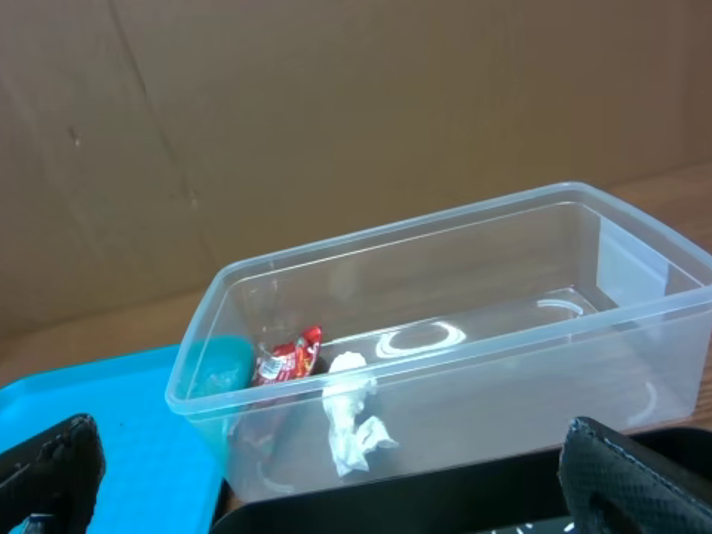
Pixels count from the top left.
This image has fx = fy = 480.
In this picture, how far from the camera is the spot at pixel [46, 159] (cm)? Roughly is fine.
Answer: about 55 cm
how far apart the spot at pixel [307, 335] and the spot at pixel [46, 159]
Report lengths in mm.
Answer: about 397 mm
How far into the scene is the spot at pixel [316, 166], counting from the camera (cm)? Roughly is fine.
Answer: about 59 cm
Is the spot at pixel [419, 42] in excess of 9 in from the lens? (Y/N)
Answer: Y
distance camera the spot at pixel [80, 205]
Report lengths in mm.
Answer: about 576 mm
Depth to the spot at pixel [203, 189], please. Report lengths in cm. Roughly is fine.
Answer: about 58 cm
